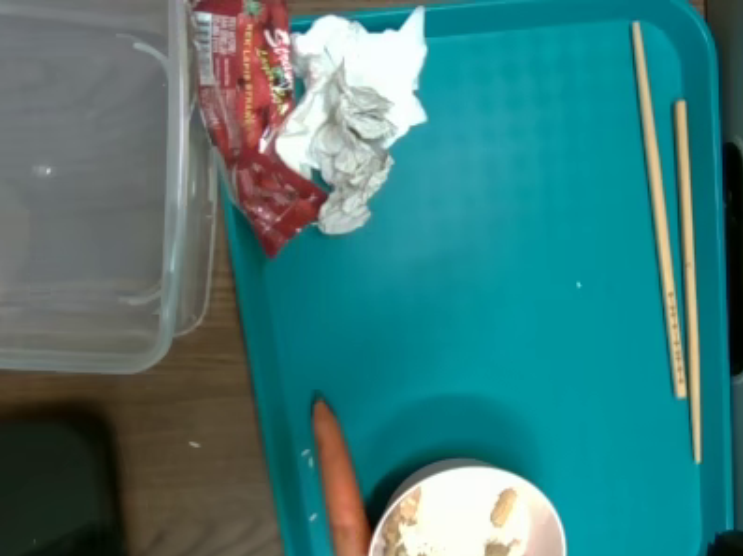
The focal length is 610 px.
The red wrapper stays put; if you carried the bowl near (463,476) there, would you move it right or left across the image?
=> left
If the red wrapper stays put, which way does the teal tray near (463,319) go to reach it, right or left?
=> left
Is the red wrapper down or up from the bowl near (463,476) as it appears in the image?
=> up
